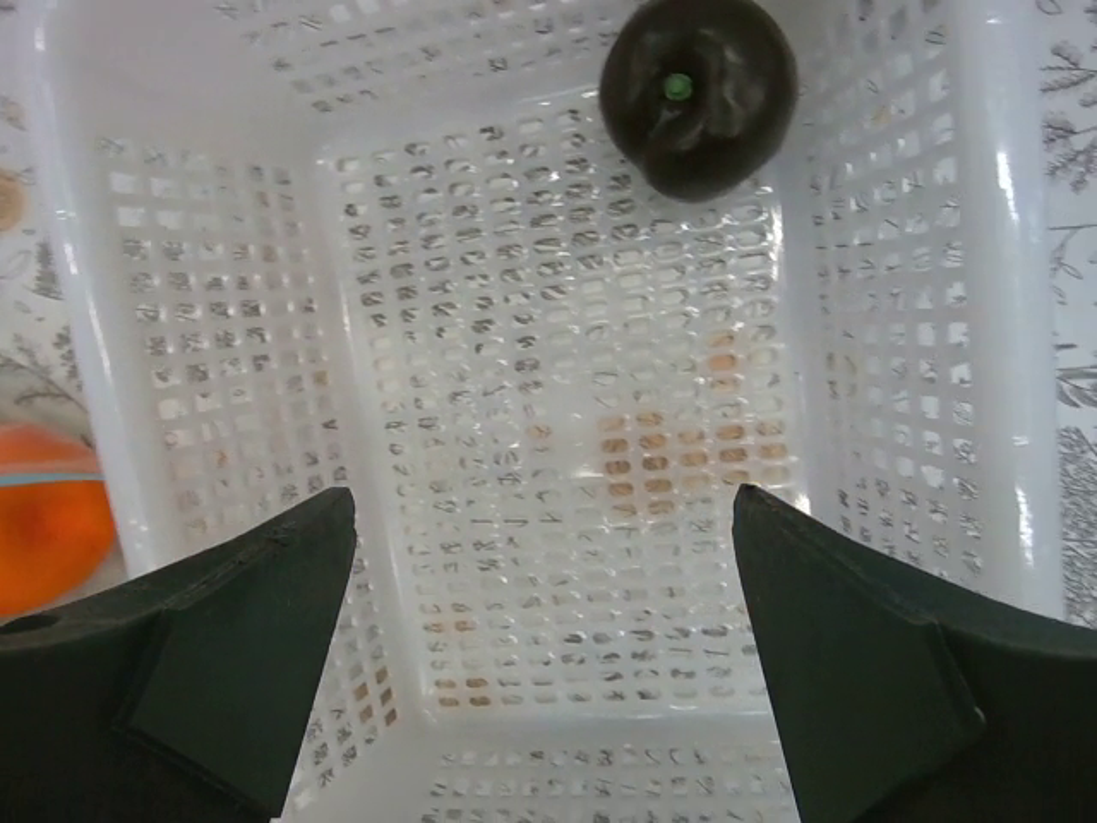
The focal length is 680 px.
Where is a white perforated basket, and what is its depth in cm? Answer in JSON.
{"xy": [371, 261], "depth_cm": 28.9}
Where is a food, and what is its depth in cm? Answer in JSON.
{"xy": [698, 90], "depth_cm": 19.9}
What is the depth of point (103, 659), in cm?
6.7
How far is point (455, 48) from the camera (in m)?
0.237
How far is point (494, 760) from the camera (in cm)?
30.0
